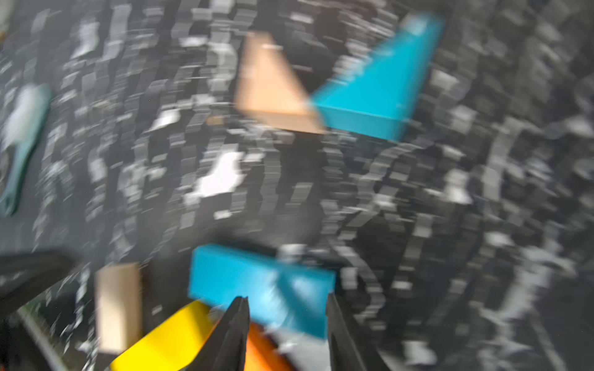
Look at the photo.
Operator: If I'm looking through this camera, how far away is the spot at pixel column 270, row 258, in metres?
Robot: 0.134 metres
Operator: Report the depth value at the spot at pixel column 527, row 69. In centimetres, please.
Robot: 9.5 centimetres
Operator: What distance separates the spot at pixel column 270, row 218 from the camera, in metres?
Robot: 0.136 metres
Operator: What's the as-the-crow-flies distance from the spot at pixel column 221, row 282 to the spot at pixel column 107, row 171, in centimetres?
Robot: 17.2 centimetres
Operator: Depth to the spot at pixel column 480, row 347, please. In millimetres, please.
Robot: 94 millimetres
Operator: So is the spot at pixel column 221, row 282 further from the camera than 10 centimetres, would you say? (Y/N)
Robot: Y
